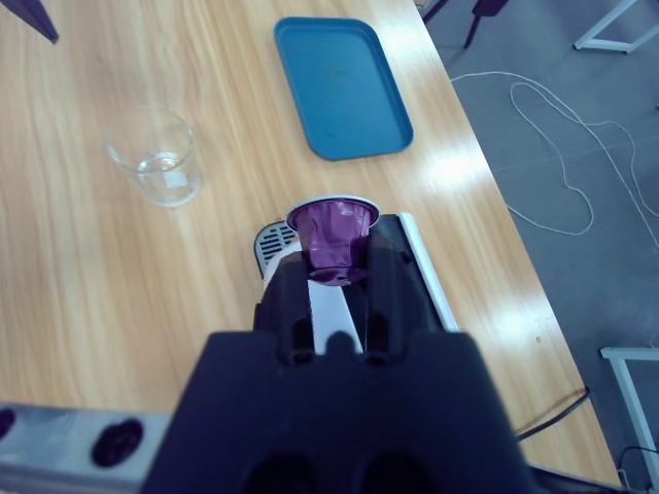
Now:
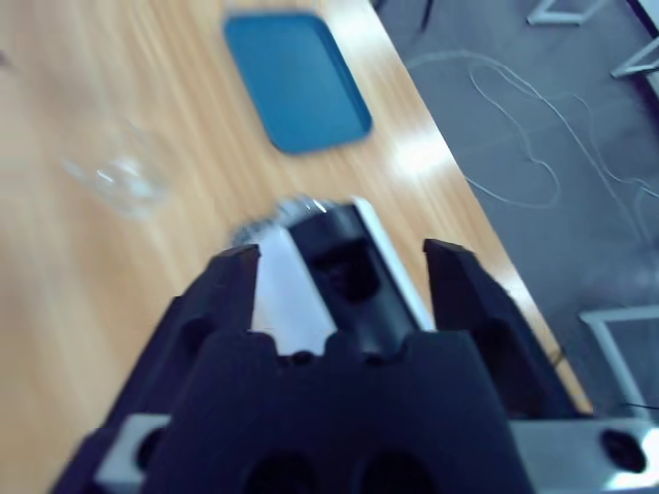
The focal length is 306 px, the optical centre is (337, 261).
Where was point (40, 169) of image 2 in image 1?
[82, 151]
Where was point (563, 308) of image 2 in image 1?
[586, 341]
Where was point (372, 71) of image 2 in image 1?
[417, 84]
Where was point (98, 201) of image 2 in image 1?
[134, 188]
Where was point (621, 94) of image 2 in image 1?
out of view
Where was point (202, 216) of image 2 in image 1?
[233, 213]
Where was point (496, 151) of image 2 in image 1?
[531, 174]
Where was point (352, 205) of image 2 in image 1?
[396, 217]
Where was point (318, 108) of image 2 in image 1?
[359, 115]
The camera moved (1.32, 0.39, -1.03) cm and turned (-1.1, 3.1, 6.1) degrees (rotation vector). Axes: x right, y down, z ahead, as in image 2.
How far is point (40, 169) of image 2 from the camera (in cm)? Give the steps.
Match in image 1: (82, 151)
Lens distortion: too large to triangulate
Estimated depth ≈ 33.2 cm
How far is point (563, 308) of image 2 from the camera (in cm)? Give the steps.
Match in image 1: (586, 341)
Lens distortion: small
With the camera's turn undone = (586, 341) rotated by (1.1, -3.1, -6.1) degrees = (565, 307)
Shift in x = 565 - 563 = 2 px, too small to triangulate
Estimated depth ≈ 158.0 cm
